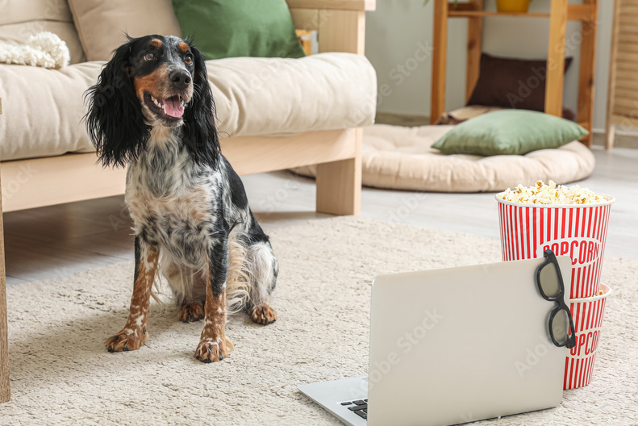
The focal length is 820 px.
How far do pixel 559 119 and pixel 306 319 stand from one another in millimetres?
2357

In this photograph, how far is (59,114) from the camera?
201 cm

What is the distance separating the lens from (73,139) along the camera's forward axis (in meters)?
2.04

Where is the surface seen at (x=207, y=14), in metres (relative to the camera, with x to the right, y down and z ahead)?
(-0.37, -0.67, 2.75)

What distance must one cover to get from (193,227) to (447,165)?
73.0 inches

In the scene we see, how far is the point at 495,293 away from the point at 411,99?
405 centimetres

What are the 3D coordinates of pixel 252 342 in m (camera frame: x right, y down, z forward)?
(-0.14, 0.27, 1.71)

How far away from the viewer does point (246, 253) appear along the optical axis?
1.80 m

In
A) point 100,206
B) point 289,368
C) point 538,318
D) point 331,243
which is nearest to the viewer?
point 538,318

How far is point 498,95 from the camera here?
4.56 meters

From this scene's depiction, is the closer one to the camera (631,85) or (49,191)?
(49,191)

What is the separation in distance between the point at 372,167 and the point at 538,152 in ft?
2.47

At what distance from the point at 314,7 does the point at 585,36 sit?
2.22 m

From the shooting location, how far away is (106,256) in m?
2.40

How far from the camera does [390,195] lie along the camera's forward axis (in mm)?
3316

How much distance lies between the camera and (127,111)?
1579 mm

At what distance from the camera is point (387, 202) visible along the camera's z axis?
320 cm

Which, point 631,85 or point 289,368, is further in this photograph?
point 631,85

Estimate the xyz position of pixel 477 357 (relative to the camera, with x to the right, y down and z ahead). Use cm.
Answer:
(25, 23, 130)

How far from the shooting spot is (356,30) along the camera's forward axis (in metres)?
2.84

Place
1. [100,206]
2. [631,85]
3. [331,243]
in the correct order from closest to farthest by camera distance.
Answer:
[331,243] < [100,206] < [631,85]

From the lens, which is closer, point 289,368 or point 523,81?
point 289,368

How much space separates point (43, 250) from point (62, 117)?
594 millimetres
